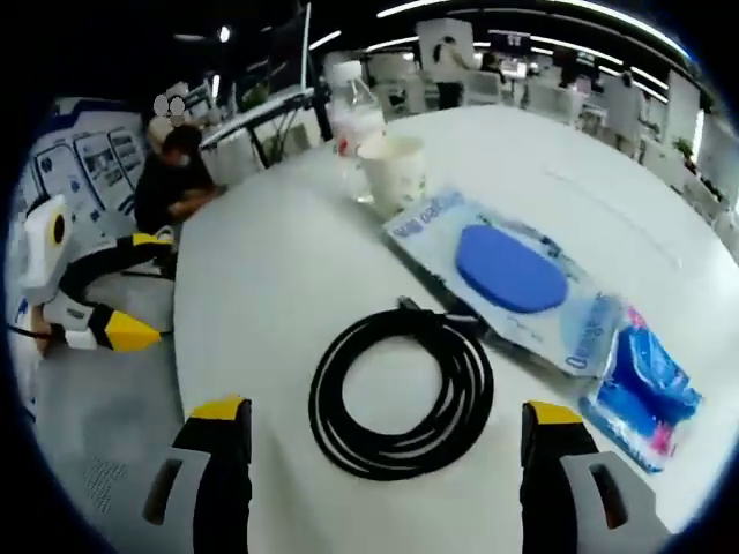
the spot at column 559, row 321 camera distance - 14.6cm.
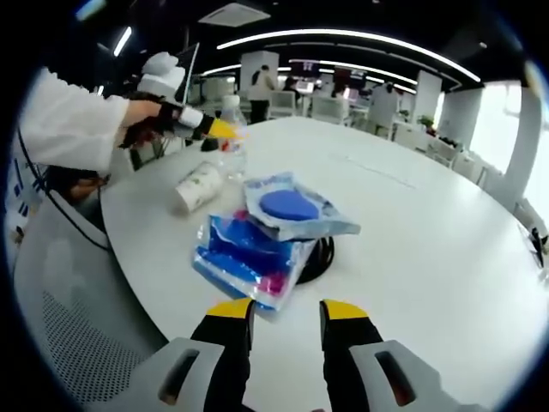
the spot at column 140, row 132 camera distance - 18.1cm.
